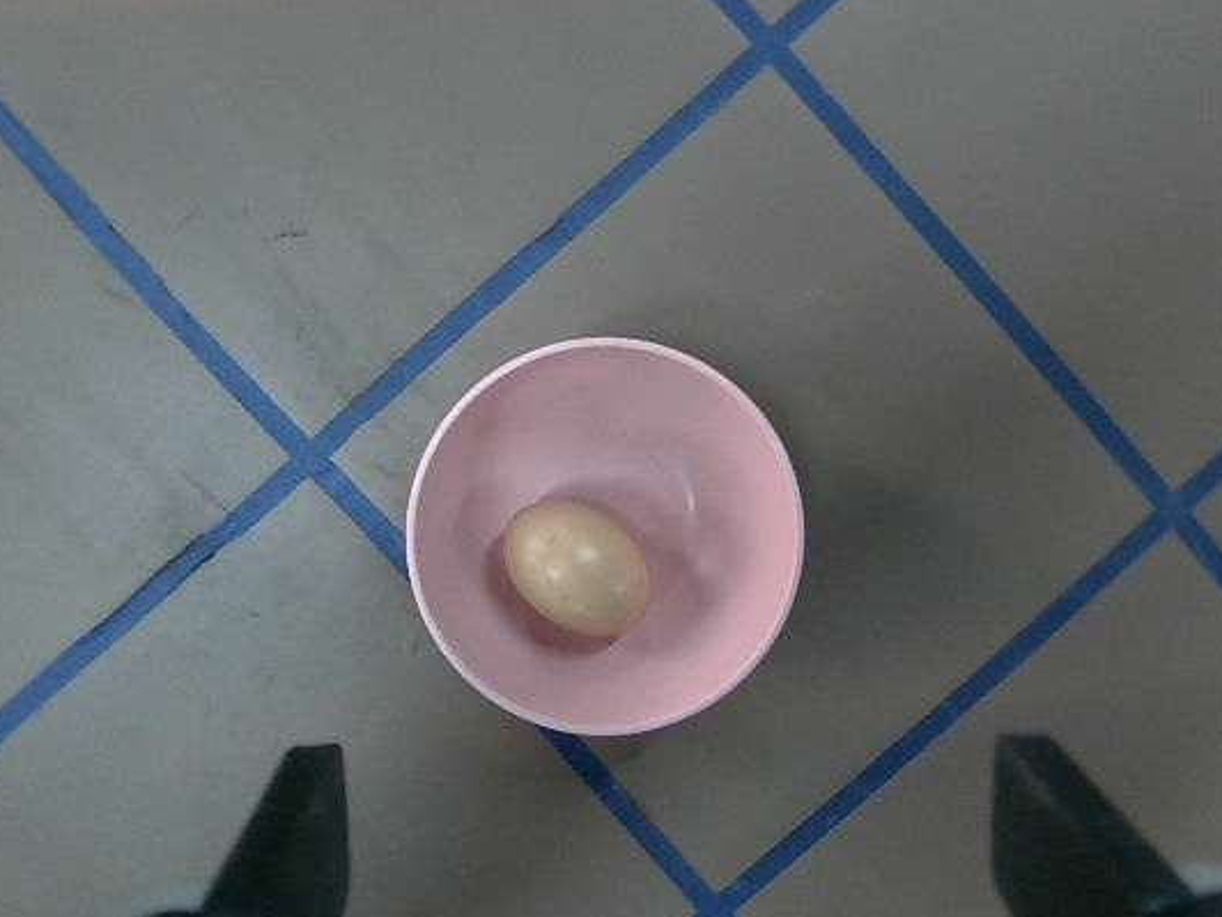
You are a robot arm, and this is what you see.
Check whether the width of the egg is under 3 centimetres.
No.

What distance separates the egg from the camera?
36 centimetres.

